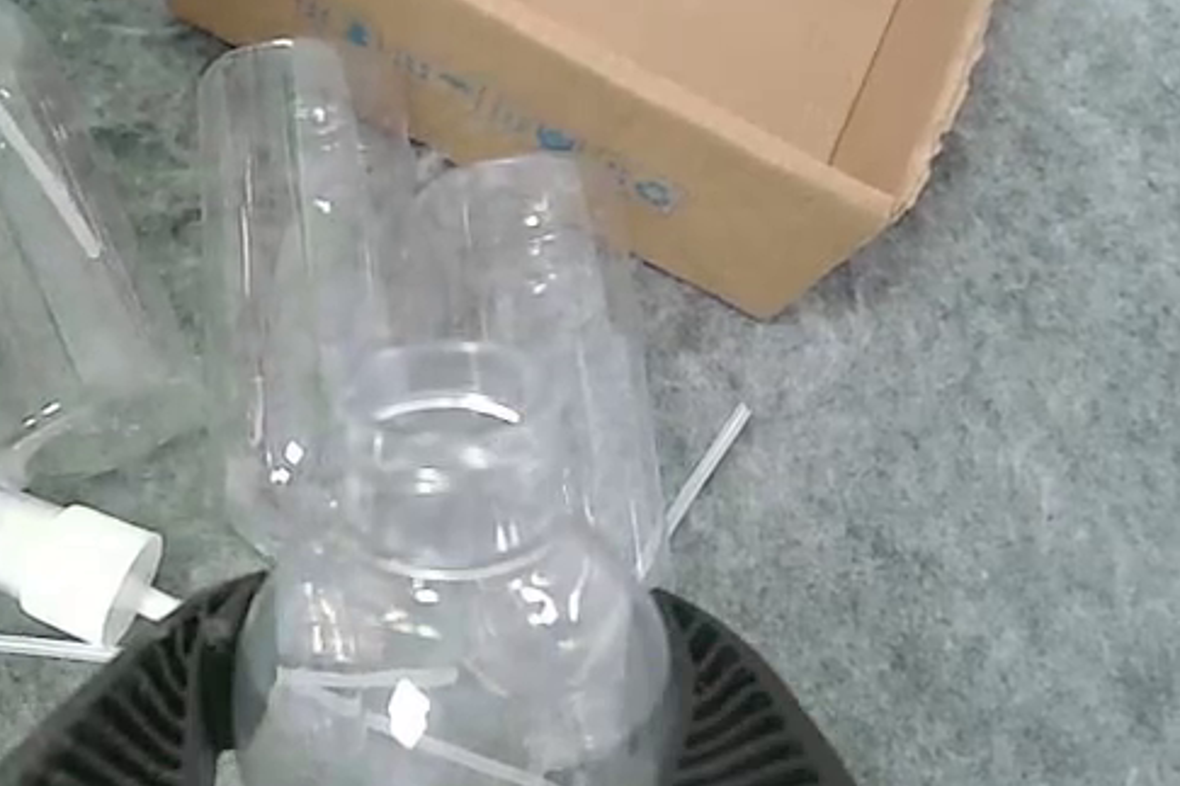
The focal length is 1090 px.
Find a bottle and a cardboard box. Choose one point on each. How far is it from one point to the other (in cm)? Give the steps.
Bottle: at (450, 699), depth ≈ 12.0 cm
Cardboard box: at (746, 32), depth ≈ 27.0 cm
Offset across the image ≈ 15.0 cm
Depth offset = 27.0 − 12.0 = 15.0 cm
Total distance = √(offset across the image² + depth offset²) = √(15.0² + 15.0²) = 21.2 cm
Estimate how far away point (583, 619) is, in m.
0.124
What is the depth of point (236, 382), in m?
0.207
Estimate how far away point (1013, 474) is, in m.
0.244
